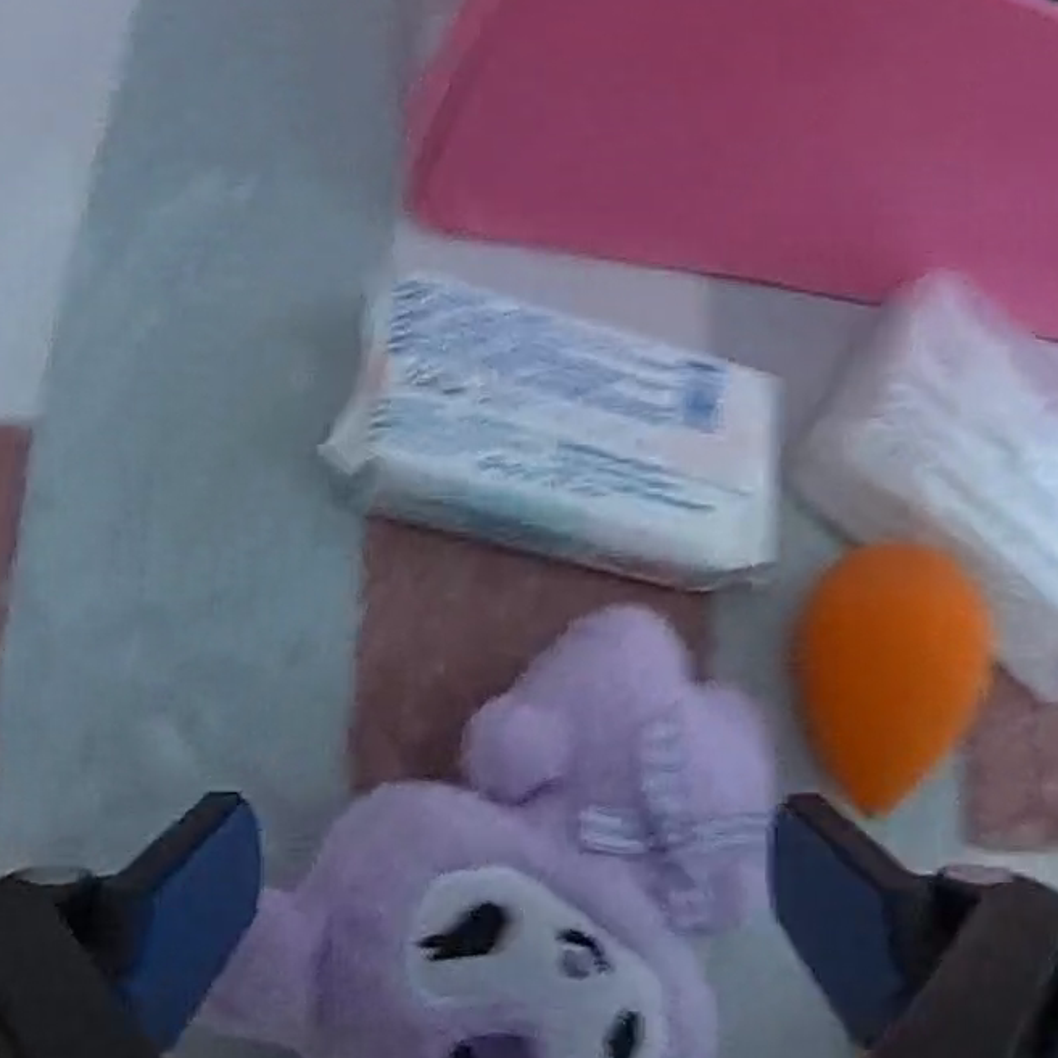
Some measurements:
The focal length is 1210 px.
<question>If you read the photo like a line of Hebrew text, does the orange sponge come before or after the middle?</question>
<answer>before</answer>
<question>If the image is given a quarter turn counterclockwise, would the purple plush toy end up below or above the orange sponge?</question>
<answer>below</answer>
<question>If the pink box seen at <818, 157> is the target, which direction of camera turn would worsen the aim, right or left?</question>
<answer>left</answer>
